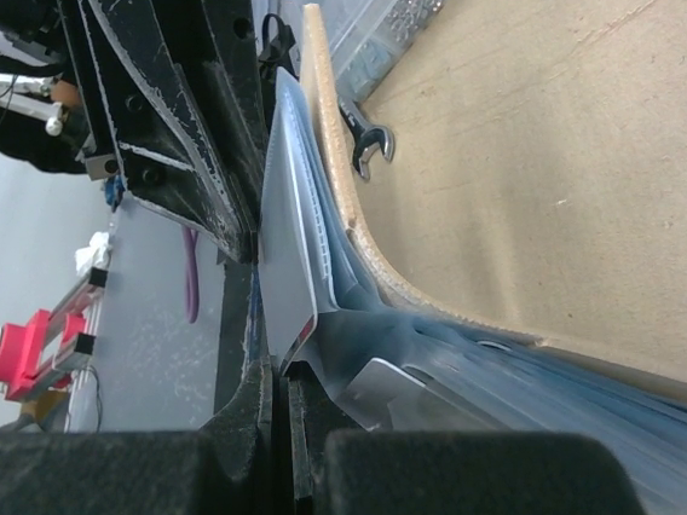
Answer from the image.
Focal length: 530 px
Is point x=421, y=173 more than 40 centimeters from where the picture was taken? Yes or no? no
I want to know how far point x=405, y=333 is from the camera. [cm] 13.8 centimeters
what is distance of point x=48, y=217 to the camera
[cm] 268.2 centimeters
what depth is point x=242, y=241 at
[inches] 6.6 inches
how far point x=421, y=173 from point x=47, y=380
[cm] 84.0 centimeters
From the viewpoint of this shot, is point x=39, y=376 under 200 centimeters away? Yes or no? yes
